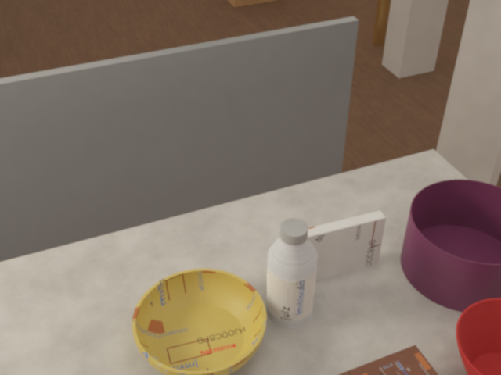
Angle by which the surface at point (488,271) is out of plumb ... 0°
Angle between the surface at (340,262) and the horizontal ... 90°
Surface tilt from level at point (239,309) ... 40°
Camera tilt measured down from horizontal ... 38°
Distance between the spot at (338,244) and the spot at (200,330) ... 20cm
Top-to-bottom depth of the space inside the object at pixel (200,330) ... 4cm
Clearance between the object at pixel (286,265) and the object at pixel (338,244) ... 1cm
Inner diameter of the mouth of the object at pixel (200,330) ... 14cm
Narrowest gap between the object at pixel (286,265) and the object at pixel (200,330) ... 1cm
